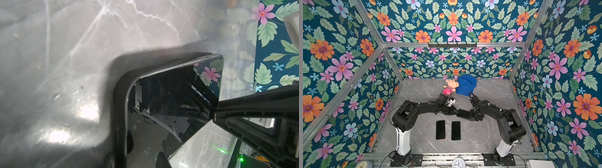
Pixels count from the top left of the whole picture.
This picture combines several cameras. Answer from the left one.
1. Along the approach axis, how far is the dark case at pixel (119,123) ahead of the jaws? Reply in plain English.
The axial distance from the jaws to the dark case at pixel (119,123) is 0.8 centimetres.
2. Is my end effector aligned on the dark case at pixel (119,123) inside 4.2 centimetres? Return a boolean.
true
